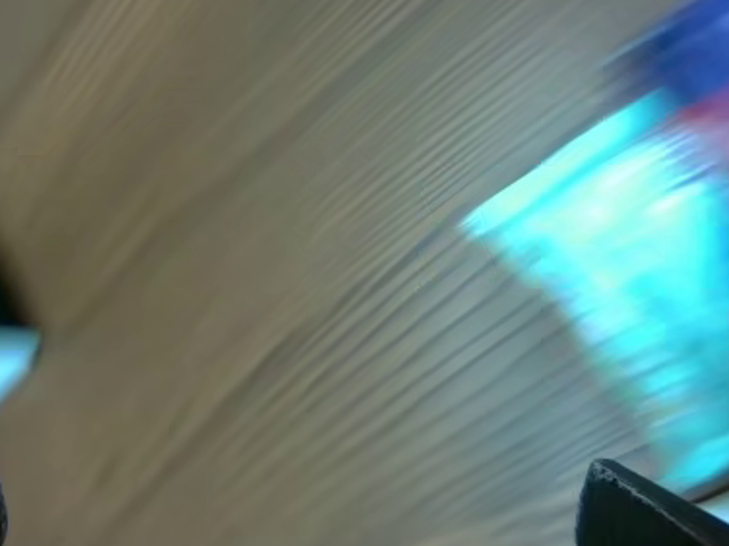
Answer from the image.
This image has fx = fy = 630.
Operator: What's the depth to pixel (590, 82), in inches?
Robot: 10.4 inches
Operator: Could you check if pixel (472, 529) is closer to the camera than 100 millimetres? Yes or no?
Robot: No
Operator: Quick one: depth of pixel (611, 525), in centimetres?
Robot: 9.0 centimetres
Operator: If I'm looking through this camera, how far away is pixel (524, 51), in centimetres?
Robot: 27.4 centimetres
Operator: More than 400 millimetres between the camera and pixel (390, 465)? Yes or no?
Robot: No
